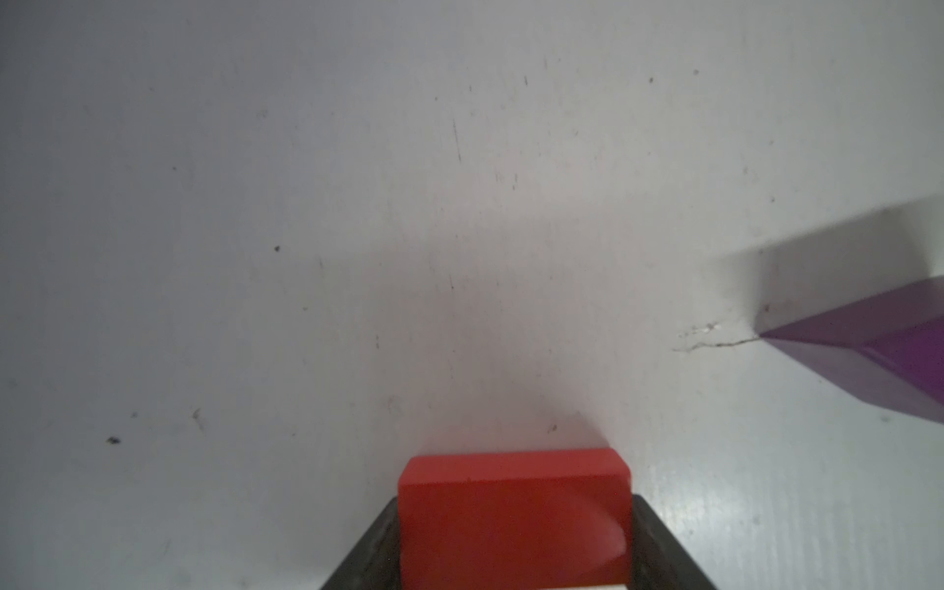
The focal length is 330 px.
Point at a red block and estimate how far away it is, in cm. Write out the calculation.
Pixel: (509, 521)
Edges: (400, 526), (630, 516)
Apparent size = sqrt((630 - 400)^2 + (526 - 516)^2) = 230 px
Actual size: about 5.6 cm
Distance from the camera = focal length * actual size / apparent size = 330 * 5.6 / 230 = 8.0 cm
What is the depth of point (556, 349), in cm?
9.6
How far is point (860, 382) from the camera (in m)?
0.09
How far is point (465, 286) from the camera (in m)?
0.10
